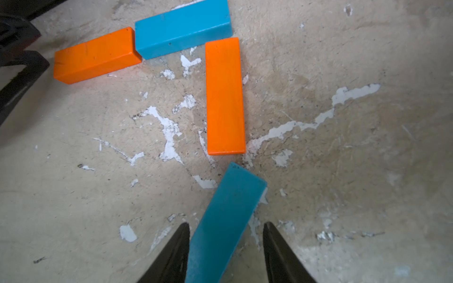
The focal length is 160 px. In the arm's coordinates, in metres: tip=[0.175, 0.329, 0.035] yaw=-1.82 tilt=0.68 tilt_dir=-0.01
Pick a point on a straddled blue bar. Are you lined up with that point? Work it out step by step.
Straddled blue bar: at (225, 221)
Where the gripper would land if lowered vertically: (229, 224)
Gap right in the image ≈ -0.003 m
Gap up in the image ≈ 0.002 m
Image right, in the arm's axes = (cos(yaw), sin(yaw)) = (cos(-1.82), sin(-1.82)) = (-0.247, -0.969)
Image up, in the arm's axes = (-sin(yaw), cos(yaw)) = (0.969, -0.247)
Move = gap right × image right + gap up × image up = -0.003 × (-0.247, -0.969) + 0.002 × (0.969, -0.247) = (0.003, 0.002) m
New position = tip + move = (0.175, 0.329) + (0.003, 0.002) = (0.178, 0.331) m
Distance to move = √(0.003² + 0.002²) = 0.004 m
Lined up (within 0.02 m)? 0.004 < 0.02, so yes
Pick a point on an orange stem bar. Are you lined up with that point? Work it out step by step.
Orange stem bar: at (224, 96)
Where the gripper would land if lowered vertically: (229, 224)
Gap right in the image ≈ -0.004 m
Gap up in the image ≈ 0.088 m
Image right, in the arm's axes = (cos(yaw), sin(yaw)) = (cos(-1.82), sin(-1.82)) = (-0.247, -0.969)
Image up, in the arm's axes = (-sin(yaw), cos(yaw)) = (0.969, -0.247)
Move = gap right × image right + gap up × image up = -0.004 × (-0.247, -0.969) + 0.088 × (0.969, -0.247) = (0.086, -0.018) m
New position = tip + move = (0.175, 0.329) + (0.086, -0.018) = (0.261, 0.311) m
Distance to move = √(0.086² + (-0.018)²) = 0.088 m
Lined up (within 0.02 m)? 0.088 ≥ 0.02, so no
